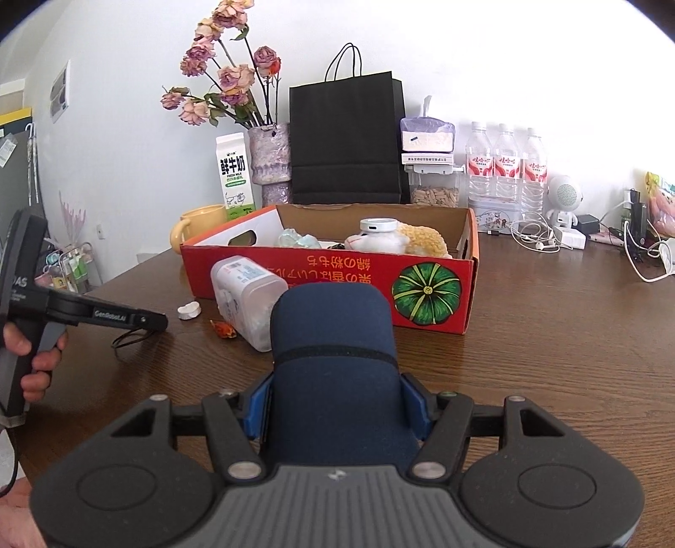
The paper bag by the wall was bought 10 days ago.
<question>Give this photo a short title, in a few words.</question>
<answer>Cluttered wooden table by a wall</answer>
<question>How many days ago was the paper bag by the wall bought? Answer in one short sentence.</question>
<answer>It was bought 10 days ago.</answer>
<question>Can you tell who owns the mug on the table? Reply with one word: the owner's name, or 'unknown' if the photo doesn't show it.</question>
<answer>Unknown</answer>
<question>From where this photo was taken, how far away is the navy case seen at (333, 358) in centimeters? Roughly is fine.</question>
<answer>It's about 11 centimeters away.</answer>
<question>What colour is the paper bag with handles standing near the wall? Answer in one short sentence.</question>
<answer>The paper bag is black.</answer>
